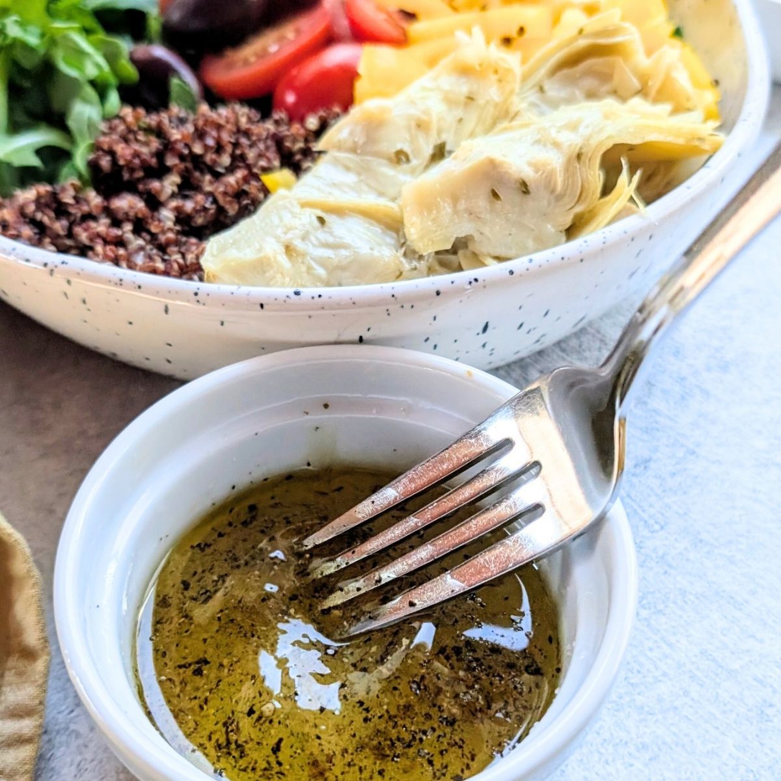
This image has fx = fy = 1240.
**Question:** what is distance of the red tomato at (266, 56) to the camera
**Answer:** 11.2 inches from the camera.

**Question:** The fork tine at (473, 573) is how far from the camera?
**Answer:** Depth: 7.8 inches.

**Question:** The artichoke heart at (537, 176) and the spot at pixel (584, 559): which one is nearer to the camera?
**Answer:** Pretty sure it's the spot at pixel (584, 559).

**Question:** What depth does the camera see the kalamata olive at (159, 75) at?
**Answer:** It's roughly 10.8 inches from the lens.

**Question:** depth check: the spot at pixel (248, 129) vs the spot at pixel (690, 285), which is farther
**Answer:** The spot at pixel (248, 129) is more distant.

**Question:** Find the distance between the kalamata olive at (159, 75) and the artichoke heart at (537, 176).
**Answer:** Approximately 3.7 inches.

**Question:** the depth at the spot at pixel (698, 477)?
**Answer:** Its depth is about 9.3 inches.

